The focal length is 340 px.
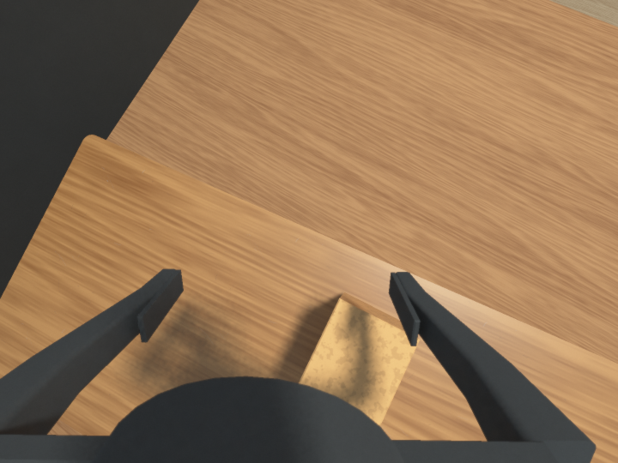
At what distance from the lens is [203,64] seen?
0.33m

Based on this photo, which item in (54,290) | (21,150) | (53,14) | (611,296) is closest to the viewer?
(611,296)

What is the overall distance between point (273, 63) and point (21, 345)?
354mm

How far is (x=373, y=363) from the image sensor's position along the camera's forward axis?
181 millimetres

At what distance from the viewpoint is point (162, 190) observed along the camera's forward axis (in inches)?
12.44

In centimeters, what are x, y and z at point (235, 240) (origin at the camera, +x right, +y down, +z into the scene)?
(-6.5, 0.8, 30.0)

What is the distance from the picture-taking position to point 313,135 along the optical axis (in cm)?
30.4

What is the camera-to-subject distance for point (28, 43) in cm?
41.4

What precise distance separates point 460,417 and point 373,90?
0.28 m

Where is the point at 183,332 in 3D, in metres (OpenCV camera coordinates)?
(-0.110, 0.088, 0.294)

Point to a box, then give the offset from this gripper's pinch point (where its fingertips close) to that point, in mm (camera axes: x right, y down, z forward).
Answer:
[360,357], offset (38, 46, 36)

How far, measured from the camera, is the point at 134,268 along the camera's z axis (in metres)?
0.31

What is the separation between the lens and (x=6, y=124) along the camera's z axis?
0.44 meters

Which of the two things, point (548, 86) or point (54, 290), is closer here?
point (548, 86)

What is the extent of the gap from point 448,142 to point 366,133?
0.07 meters

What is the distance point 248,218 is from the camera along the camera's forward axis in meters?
0.30

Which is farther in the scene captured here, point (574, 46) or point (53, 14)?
point (53, 14)

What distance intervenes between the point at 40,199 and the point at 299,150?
47.8 cm
